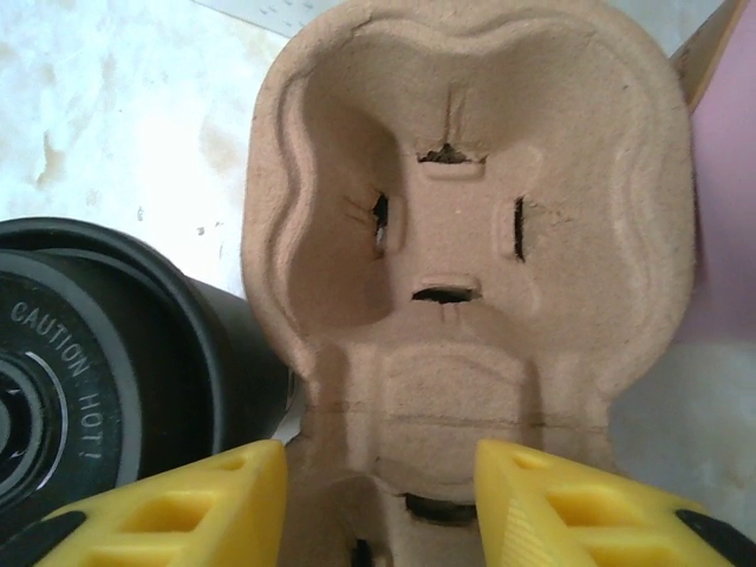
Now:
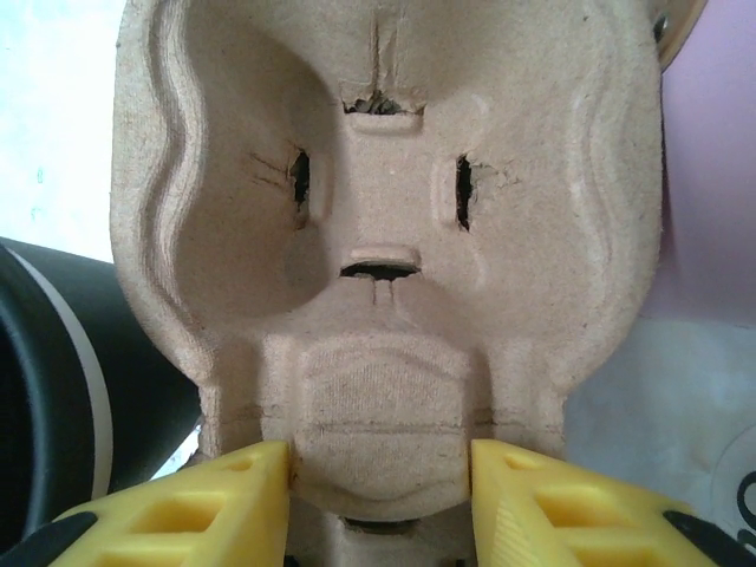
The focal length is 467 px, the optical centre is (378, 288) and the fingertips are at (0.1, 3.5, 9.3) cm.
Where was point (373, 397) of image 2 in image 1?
[443, 395]
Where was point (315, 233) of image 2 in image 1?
[392, 262]
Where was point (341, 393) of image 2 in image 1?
[417, 391]
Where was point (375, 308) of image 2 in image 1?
[444, 325]
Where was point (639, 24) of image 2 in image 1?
[671, 92]
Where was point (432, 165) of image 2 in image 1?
[493, 206]
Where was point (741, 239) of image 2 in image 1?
out of view
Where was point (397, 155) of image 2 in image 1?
[462, 197]
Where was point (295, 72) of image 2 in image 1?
[378, 130]
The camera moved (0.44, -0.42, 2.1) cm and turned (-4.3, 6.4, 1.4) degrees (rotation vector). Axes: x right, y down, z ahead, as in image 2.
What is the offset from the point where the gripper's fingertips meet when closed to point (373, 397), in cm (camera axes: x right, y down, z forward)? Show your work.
Same point in image 1: (443, 395)
Lens distortion: small
Without the rotation = (443, 395) rotated by (4.3, -6.4, -1.4) degrees = (392, 357)
Shift in y = 357 − 397 = -40 px
Pixels from centre = 357 − 288 = 69 px
Depth = (focal length × move down − pixels from centre × move ahead) / shift = (467 × (-0.42) − 69 × 2.1) / (-40) = (-196.14 − 144.9) / (-40) = -341.04 / (-40) = 8.5 cm
Right of the camera = (x − centre x) × depth / focal length = (373 − 378) × 8.5 / 467 = -0.1 cm
Down from the camera = (y − centre y) × depth / focal length = (397 − 288) × 8.5 / 467 = 2.0 cm
Offset = (right, down, depth) − fingertips = (-0.1, 2.0, 8.5) − (0.1, 3.5, 9.3) = (-0.2, -1.5, -0.8) cm
Would the fingertips close on that exact spot? maybe
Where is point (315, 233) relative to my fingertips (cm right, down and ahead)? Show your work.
Same point in image 1: (392, 262)
Lens distortion: small
Without the rotation = (392, 262) rotated by (4.3, -6.4, -1.4) degrees = (339, 227)
Shift in x = 339 − 315 = 24 px
Pixels from centre = 339 − 378 = -39 px
Depth = (focal length × move right − pixels from centre × move ahead) / shift = (467 × 0.44 − (-39) × 2.1) / 24 = (205.48 − (-81.9)) / 24 = 287.38 / 24 = 12.0 cm
Right of the camera = (x − centre x) × depth / focal length = (315 − 378) × 12.0 / 467 = -1.6 cm
Down from the camera = (y − centre y) × depth / focal length = (233 − 288) × 12.0 / 467 = -1.4 cm
Offset = (right, down, depth) − fingertips = (-1.6, -1.4, 12.0) − (0.1, 3.5, 9.3) = (-1.7, -4.9, 2.7) cm
Would the fingertips close on that exact spot? no
